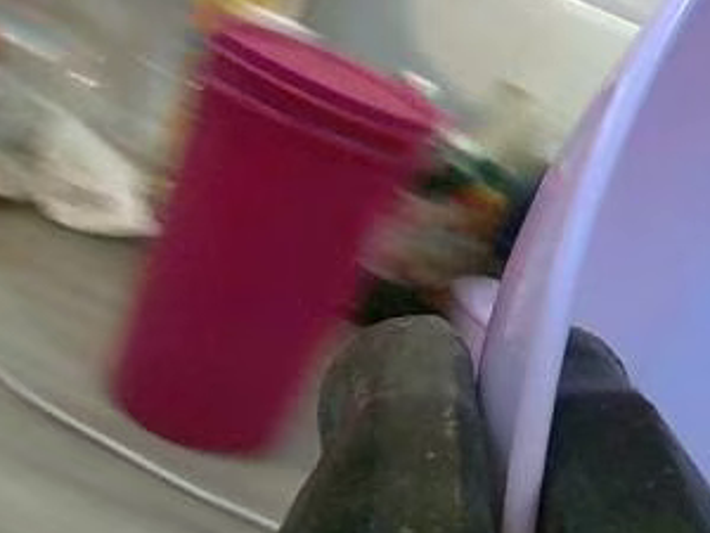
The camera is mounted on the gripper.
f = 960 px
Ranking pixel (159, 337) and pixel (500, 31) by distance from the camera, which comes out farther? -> Pixel (500, 31).
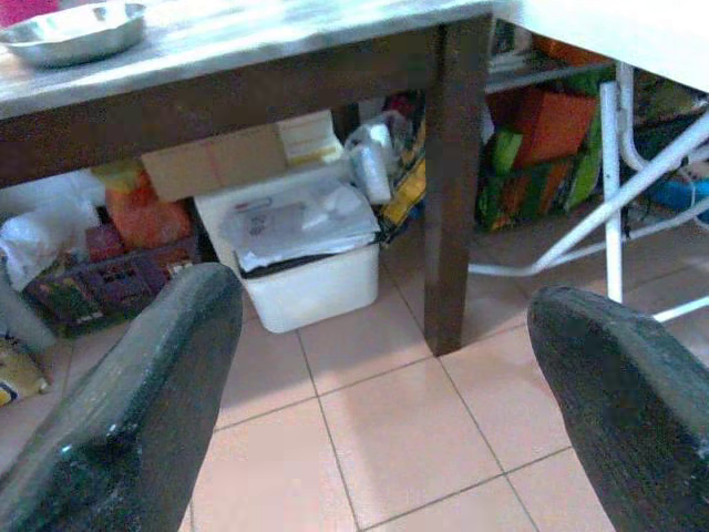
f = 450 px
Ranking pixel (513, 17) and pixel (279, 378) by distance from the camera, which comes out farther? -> Pixel (279, 378).
